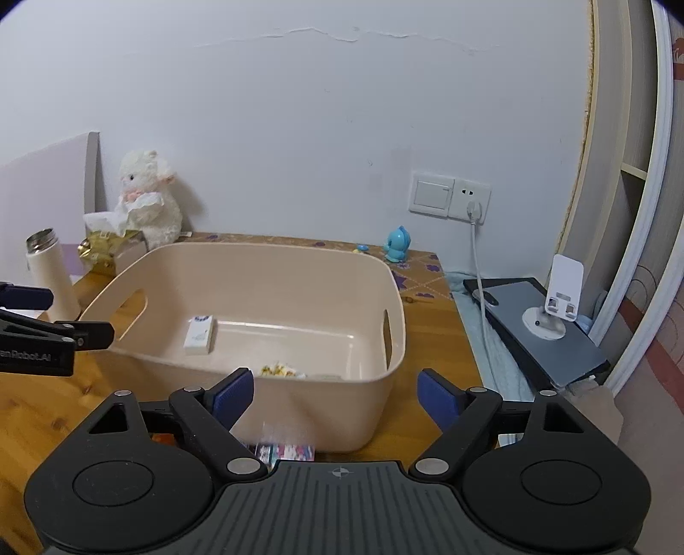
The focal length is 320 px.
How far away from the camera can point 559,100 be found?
465 mm

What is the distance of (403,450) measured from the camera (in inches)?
11.22

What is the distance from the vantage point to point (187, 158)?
61.0cm

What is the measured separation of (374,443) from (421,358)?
145 millimetres

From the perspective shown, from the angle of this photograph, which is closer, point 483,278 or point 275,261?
point 275,261

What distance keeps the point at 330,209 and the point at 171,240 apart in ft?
1.176

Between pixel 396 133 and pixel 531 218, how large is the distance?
36.7 centimetres

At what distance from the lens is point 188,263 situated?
0.384 m

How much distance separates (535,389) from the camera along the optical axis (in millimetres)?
462

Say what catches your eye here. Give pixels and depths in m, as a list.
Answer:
- colourful packet (284, 451): 0.253 m

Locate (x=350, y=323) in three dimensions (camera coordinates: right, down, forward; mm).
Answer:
(11, 31, 410)

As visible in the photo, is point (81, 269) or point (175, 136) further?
point (175, 136)

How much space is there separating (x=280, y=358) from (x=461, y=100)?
1.888 feet

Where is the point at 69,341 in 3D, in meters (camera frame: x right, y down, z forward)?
(-0.136, 0.021, 0.116)

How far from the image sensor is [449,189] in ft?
2.014

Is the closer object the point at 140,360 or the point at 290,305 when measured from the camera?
the point at 140,360

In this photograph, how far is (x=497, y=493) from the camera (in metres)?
0.046

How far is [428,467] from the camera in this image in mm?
58
